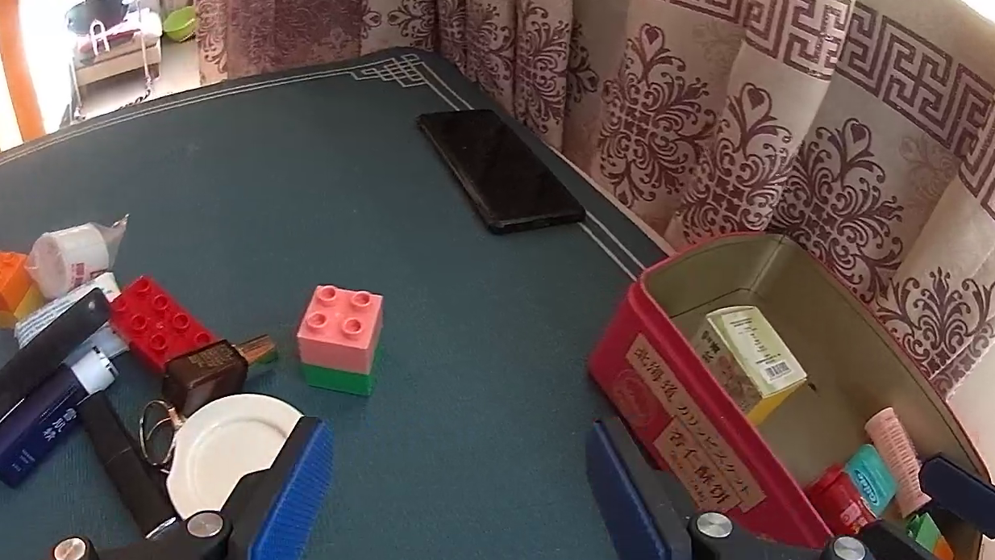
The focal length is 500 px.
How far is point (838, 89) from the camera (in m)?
0.211
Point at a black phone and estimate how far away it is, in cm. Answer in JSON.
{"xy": [500, 172], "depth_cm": 36.7}
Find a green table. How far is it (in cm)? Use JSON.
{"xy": [464, 261], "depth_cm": 30.7}
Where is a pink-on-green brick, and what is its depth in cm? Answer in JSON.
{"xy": [340, 337], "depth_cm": 20.7}
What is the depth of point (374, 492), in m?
0.199
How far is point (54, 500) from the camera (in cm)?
16.2
